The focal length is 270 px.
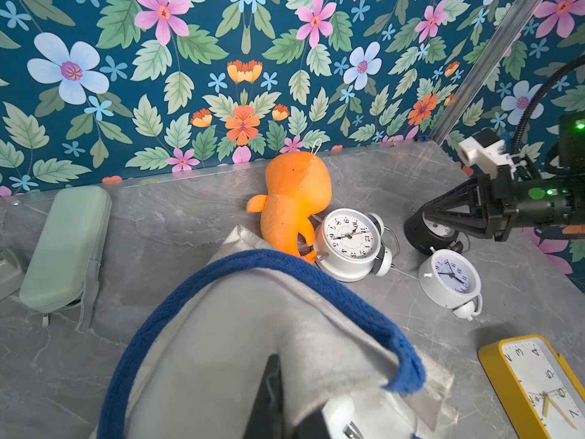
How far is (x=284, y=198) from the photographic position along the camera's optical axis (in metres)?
0.440

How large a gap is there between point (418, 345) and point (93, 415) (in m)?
0.432

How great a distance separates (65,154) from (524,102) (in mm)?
898

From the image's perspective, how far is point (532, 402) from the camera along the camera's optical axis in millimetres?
351

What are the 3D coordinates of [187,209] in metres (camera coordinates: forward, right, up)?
(0.485, -0.189, 0.016)

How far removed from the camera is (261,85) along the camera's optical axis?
484 millimetres

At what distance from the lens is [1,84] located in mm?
348

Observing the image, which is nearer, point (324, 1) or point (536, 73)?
point (324, 1)

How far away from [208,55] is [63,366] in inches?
17.31

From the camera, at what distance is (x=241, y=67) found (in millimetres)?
448

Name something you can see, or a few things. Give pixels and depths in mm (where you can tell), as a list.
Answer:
- black clock (436, 231)
- green case (63, 247): 361 mm
- blue strap (295, 263)

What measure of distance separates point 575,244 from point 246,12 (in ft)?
2.443

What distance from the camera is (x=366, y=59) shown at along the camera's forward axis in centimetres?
52.7

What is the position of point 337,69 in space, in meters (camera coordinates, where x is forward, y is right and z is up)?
(0.518, 0.087, 0.273)

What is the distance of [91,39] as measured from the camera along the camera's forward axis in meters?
0.351

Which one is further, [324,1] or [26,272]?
[324,1]

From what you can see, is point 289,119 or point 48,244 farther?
point 289,119

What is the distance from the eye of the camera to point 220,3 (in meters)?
0.375
